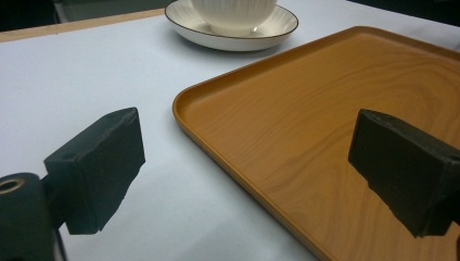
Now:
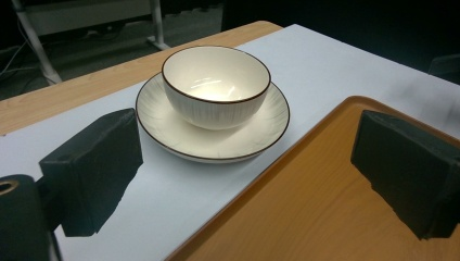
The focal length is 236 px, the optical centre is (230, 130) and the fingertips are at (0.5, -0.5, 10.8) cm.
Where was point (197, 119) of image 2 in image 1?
[218, 11]
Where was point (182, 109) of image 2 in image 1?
[204, 3]
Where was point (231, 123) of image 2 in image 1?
[246, 16]
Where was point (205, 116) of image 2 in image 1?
[224, 6]
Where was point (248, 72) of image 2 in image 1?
out of view
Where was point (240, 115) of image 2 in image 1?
[254, 6]
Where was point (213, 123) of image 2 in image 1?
[230, 15]
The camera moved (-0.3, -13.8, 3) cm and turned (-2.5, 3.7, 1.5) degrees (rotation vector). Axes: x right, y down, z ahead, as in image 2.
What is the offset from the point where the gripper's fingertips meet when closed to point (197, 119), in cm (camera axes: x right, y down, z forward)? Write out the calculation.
Same point in image 1: (218, 11)
Lens distortion: small
Without the rotation = (218, 11) rotated by (2.5, -3.7, -1.5) degrees = (199, -2)
Shift in y = -2 - 119 = -121 px
Pixels from centre = -2 - 130 = -132 px
Depth = (focal length * move down - pixels from centre * move ahead) / shift = (236 * (-13.8) - (-132) * 3) / (-121) = (-3256.8 - (-396)) / (-121) = -2860.8 / (-121) = 23.6 cm
Right of the camera = (x - centre x) * depth / focal length = (197 - 230) * 23.6 / 236 = -3.3 cm
Down from the camera = (y - centre y) * depth / focal length = (119 - 130) * 23.6 / 236 = -1.1 cm
From the fingertips = (right, down, depth) - fingertips = (-3.3, -1.1, 23.6) - (0.5, -0.5, 10.8) = (-3.8, -0.6, 12.8) cm
Would closing now pinch that exact spot? no
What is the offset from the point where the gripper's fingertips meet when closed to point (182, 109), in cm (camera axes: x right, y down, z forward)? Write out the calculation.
Same point in image 1: (204, 3)
Lens distortion: small
Without the rotation = (204, 3) rotated by (2.5, -3.7, -1.5) degrees = (184, -11)
Shift in y = -11 - 109 = -120 px
Pixels from centre = -11 - 130 = -141 px
Depth = (focal length * move down - pixels from centre * move ahead) / shift = (236 * (-13.8) - (-141) * 3) / (-120) = (-3256.8 - (-423)) / (-120) = -2833.8 / (-120) = 23.6 cm
Right of the camera = (x - centre x) * depth / focal length = (182 - 230) * 23.6 / 236 = -4.8 cm
Down from the camera = (y - centre y) * depth / focal length = (109 - 130) * 23.6 / 236 = -2.1 cm
From the fingertips = (right, down, depth) - fingertips = (-4.8, -2.1, 23.6) - (0.5, -0.5, 10.8) = (-5.3, -1.6, 12.8) cm
Would closing now pinch that exact spot? no
